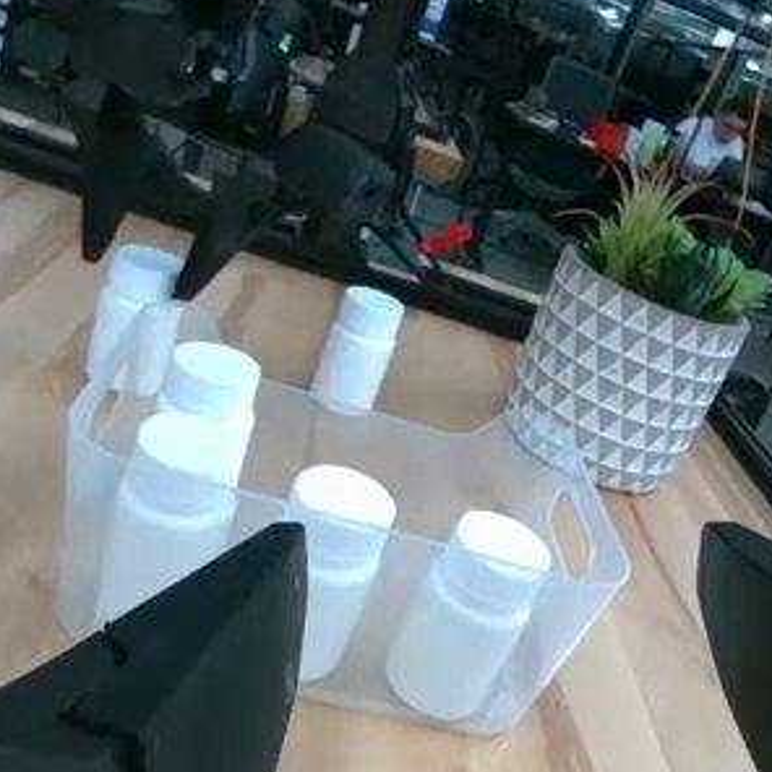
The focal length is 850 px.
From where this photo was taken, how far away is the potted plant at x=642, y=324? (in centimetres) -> About 50.8 centimetres.
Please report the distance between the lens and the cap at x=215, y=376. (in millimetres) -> About 281 millimetres.
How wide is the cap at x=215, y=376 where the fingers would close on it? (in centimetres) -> About 2.9 centimetres.
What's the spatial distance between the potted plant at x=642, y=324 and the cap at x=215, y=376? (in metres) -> About 0.303 metres.
